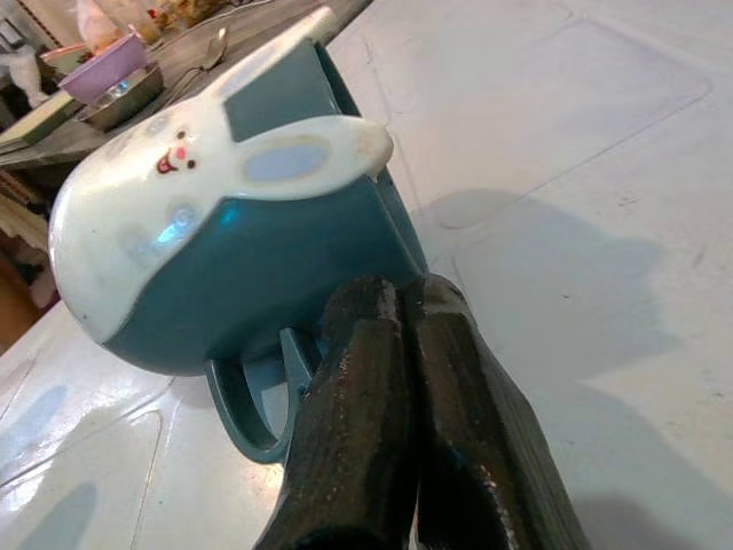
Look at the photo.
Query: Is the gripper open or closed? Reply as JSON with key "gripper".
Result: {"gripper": "closed"}
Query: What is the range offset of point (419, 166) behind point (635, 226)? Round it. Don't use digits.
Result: Seven centimetres
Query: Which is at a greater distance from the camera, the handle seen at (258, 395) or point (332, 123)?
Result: The handle seen at (258, 395)
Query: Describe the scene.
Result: A teal and white mug with a smiling, long-eared animal face appears tilted in the view on a pale, glossy surface. Two dark gripper fingers reach in from the bottom edge, close to the mug's handle. In the upper left background is a cluttered surface with a purple bowl, a metal bowl and a spoon.
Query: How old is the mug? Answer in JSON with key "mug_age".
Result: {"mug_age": "can't tell from the photo"}
